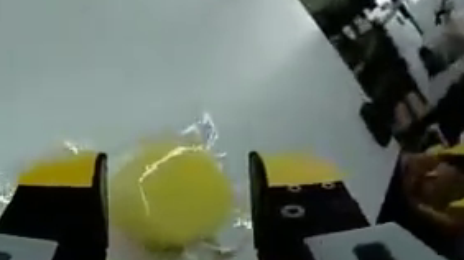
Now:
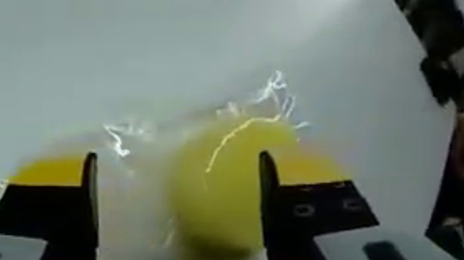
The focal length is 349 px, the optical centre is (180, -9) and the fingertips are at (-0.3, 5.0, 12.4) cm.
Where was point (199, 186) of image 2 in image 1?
[142, 204]
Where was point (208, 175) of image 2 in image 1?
[145, 195]
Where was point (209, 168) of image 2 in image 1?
[141, 190]
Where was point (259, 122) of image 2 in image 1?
[188, 150]
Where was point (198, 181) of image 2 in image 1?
[140, 200]
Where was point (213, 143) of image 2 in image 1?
[141, 167]
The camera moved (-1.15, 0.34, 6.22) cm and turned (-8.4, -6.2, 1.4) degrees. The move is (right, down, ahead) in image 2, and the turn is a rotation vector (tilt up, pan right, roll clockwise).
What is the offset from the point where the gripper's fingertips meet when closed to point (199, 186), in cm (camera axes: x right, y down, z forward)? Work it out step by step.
Match in image 1: (142, 204)
Lens distortion: too large to triangulate
Depth ≈ 14.0 cm
Right of the camera ≈ 0.9 cm
Down from the camera ≈ 8.8 cm
From the fingertips = (right, down, depth) - fingertips = (0.9, 8.8, 14.0) - (-0.3, 5.0, 12.4) = (1.2, 3.8, 1.6) cm
Between the fingers? no
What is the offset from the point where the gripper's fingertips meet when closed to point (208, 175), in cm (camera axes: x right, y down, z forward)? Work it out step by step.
Match in image 1: (145, 195)
Lens distortion: too large to triangulate
Depth ≈ 14.4 cm
Right of the camera ≈ 1.3 cm
Down from the camera ≈ 8.4 cm
From the fingertips = (right, down, depth) - fingertips = (1.3, 8.4, 14.4) - (-0.3, 5.0, 12.4) = (1.6, 3.4, 2.0) cm
Between the fingers? no
